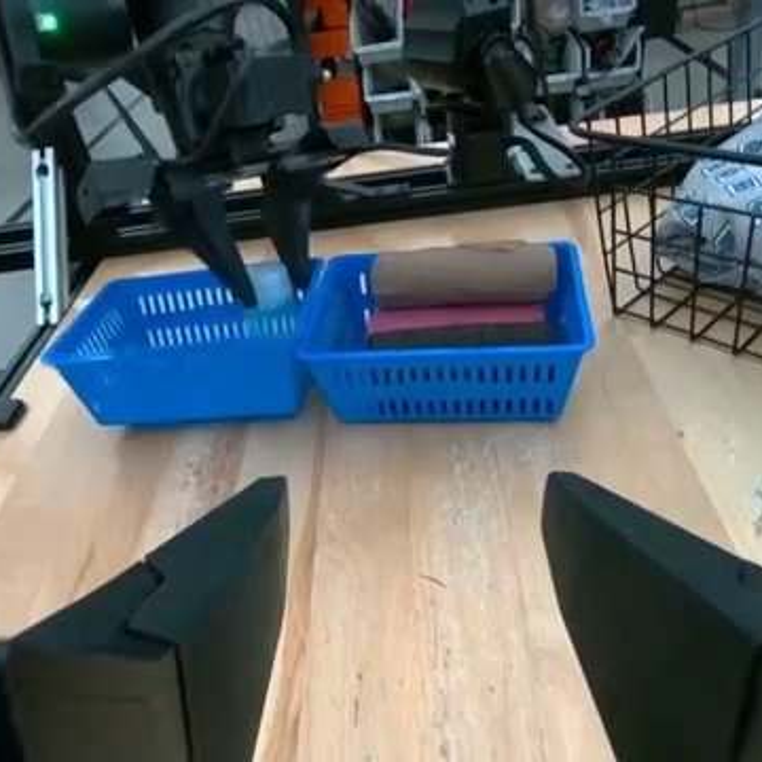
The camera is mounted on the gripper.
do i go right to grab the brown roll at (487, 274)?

yes

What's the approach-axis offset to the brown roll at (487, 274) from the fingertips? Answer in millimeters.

approx. 291 millimeters

